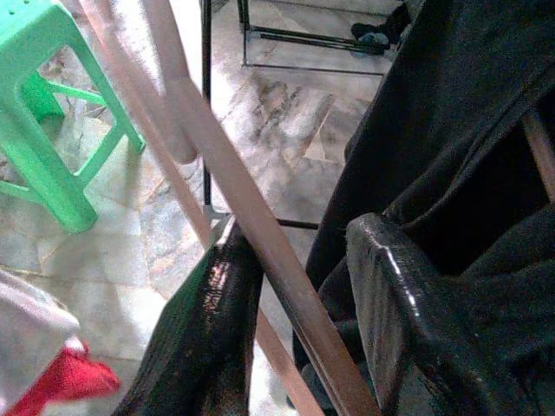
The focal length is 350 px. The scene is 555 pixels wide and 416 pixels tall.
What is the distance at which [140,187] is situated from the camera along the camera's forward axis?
876 mm

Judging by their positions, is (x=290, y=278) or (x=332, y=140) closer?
(x=290, y=278)

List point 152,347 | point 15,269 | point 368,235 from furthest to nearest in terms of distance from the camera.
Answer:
point 15,269, point 368,235, point 152,347

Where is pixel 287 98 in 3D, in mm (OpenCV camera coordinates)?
(27, -325, 1074)

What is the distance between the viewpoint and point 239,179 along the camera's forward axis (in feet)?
0.250

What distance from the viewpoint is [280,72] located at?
1129 mm

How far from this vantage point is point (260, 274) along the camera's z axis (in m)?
0.077

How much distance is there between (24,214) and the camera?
820 mm

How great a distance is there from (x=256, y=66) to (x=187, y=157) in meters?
1.111

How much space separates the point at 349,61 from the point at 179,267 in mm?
858

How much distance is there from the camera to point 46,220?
816mm

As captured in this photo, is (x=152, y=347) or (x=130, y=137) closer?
(x=152, y=347)

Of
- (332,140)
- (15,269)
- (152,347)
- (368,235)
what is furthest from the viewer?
(332,140)

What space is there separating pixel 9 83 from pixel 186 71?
24.98 inches

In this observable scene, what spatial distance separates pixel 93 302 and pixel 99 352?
0.343ft

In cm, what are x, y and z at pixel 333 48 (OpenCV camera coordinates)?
(18.6, -53.0, 119.1)

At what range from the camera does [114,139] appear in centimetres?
82.6

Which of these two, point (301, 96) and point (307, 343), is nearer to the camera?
point (307, 343)

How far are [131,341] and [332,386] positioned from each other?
723 millimetres

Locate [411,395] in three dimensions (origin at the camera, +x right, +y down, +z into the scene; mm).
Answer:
(23, 34, 62)

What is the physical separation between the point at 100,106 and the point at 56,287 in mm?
522

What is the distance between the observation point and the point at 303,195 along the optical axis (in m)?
0.897

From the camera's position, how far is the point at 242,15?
1.076m
